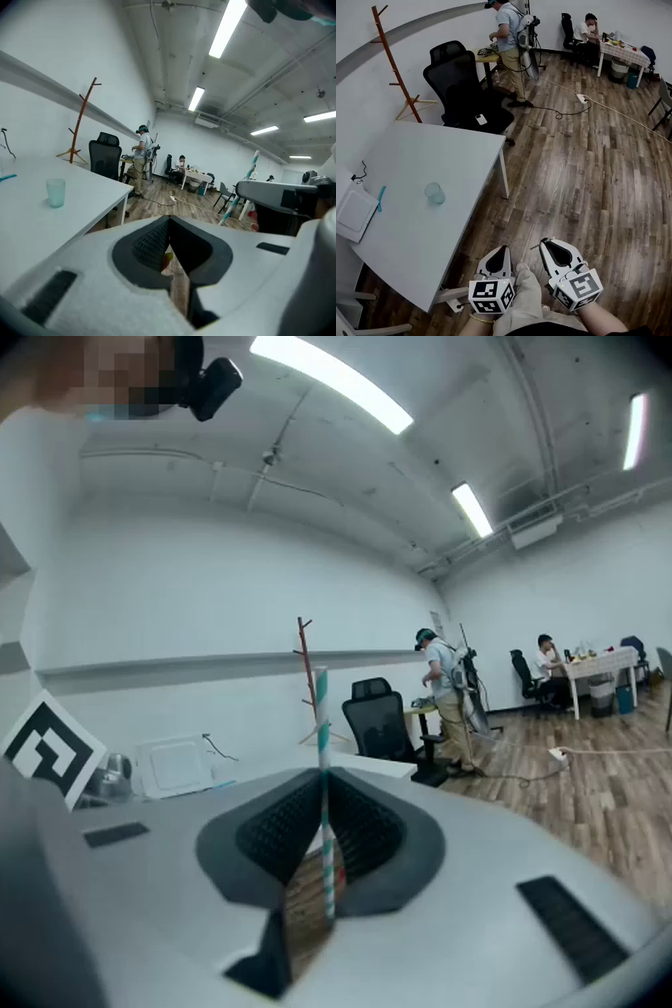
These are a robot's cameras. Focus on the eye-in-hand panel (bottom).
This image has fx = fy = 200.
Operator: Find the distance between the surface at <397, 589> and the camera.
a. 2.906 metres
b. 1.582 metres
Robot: a. 2.906 metres
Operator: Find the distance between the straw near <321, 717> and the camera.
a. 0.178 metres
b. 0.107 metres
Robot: b. 0.107 metres
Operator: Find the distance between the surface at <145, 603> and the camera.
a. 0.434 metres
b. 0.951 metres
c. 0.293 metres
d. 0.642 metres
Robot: b. 0.951 metres
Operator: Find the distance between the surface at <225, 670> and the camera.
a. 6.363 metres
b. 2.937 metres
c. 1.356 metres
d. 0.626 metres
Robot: c. 1.356 metres
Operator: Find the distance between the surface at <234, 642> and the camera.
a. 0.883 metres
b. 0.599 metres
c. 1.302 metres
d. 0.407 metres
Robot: c. 1.302 metres
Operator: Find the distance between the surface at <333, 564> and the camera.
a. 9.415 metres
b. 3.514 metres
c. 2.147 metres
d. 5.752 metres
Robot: c. 2.147 metres
